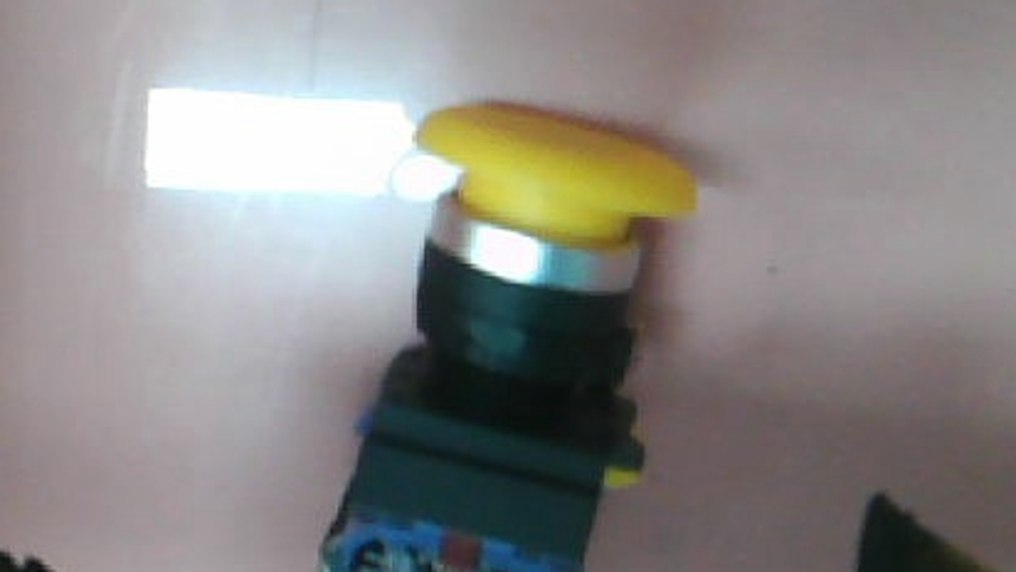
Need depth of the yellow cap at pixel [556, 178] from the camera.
15.0 centimetres

